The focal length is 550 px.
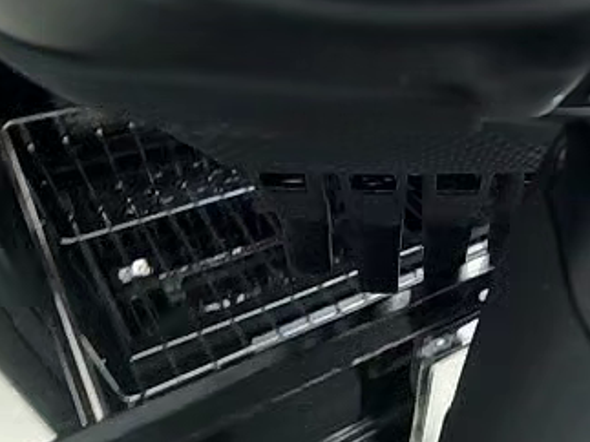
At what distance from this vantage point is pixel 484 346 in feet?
0.238

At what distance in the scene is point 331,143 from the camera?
0.077 m

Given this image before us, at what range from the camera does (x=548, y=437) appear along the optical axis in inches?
2.43

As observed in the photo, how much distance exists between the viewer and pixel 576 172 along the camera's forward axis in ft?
0.193

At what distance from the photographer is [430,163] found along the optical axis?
8.4cm

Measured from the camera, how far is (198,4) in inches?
2.05

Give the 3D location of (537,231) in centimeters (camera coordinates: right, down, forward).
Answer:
(3.0, 0.1, 6.4)

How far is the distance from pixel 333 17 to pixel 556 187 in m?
0.032

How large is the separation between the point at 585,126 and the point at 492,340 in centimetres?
3.0

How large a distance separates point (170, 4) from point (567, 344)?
0.052m

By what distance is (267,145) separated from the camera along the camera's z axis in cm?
8.3

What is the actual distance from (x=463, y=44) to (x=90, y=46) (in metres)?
0.035

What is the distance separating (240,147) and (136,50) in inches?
1.12

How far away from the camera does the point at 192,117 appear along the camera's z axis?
0.223 feet

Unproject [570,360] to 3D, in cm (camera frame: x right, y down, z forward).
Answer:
(3.1, 1.6, 5.7)

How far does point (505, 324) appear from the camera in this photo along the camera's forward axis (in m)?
0.067

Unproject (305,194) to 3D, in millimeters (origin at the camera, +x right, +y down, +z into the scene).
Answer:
(3, -5, 122)

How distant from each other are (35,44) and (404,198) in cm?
8.5
